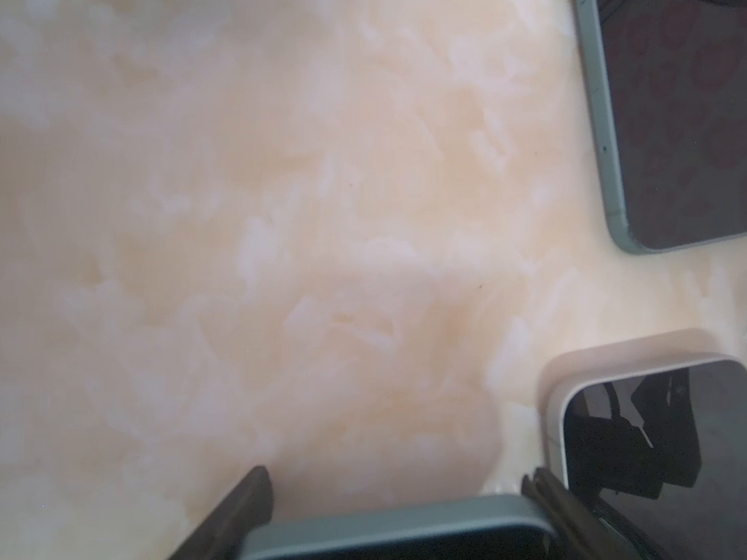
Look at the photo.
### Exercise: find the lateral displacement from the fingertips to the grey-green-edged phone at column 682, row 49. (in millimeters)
89 to the right

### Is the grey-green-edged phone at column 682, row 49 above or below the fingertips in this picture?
Above.

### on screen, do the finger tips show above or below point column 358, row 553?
Above.

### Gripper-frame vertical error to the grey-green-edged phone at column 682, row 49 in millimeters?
103 up

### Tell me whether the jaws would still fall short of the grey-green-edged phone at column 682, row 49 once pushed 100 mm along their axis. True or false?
False.

